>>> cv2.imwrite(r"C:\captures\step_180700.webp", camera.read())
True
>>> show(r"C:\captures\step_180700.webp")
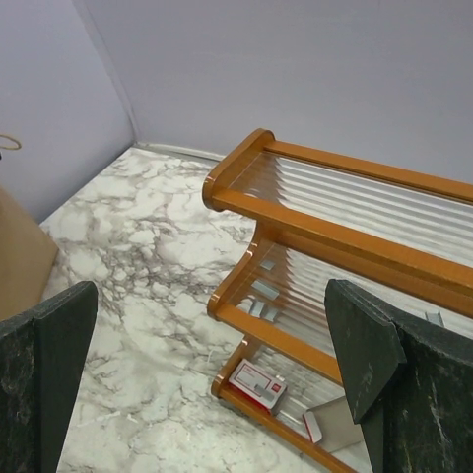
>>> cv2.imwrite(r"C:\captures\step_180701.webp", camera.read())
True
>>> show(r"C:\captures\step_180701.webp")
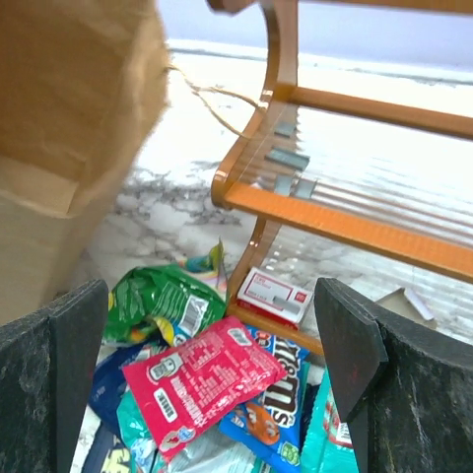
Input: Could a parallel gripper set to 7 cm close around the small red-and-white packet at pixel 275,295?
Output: yes
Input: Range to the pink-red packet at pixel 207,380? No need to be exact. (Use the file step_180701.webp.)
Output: 29 cm
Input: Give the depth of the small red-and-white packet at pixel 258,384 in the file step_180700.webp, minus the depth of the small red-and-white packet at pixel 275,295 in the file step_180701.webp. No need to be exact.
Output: 11 cm
